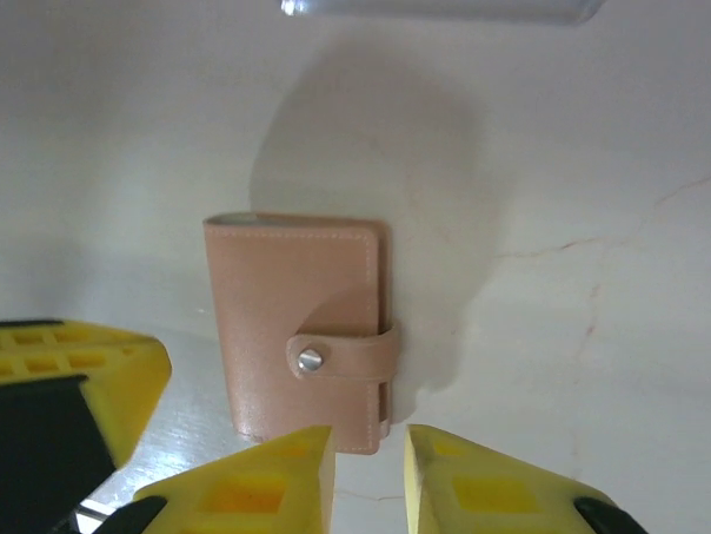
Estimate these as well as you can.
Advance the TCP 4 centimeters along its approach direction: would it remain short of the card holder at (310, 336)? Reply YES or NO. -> YES
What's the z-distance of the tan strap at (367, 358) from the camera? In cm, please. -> about 18.2 centimeters
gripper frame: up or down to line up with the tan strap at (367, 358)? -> down
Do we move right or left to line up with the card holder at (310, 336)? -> left
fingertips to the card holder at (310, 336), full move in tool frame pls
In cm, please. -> 2.3 centimeters left, then 2.9 centimeters down, then 8.5 centimeters forward
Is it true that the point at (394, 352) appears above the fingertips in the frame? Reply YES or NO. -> YES
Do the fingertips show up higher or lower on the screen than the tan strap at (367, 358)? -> lower
